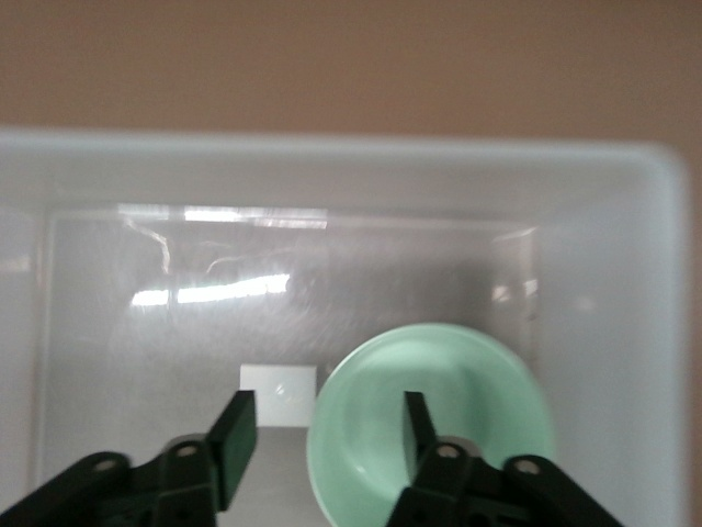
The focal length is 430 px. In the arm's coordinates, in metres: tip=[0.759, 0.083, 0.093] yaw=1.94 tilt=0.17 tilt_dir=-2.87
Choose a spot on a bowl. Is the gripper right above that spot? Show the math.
Bowl: at (472, 406)
Where the gripper would land: (334, 389)
Offset right in the image ≈ 0.081 m
Offset up in the image ≈ -0.014 m
Image right, in the arm's axes = (cos(yaw), sin(yaw)) = (cos(1.94), sin(1.94)) = (-0.361, 0.933)
Image up, in the arm's axes = (-sin(yaw), cos(yaw)) = (-0.933, -0.361)
Move = offset right × image right + offset up × image up = 0.081 × (-0.361, 0.933) + (-0.014) × (-0.933, -0.361) = (-0.016, 0.081) m
New position = tip + move = (0.759, 0.083) + (-0.016, 0.081) = (0.743, 0.164) m
Length of the move = √((-0.016)² + 0.081²) = 0.083 m
Lined up (within 0.02 m)? 0.083 ≥ 0.02, so no
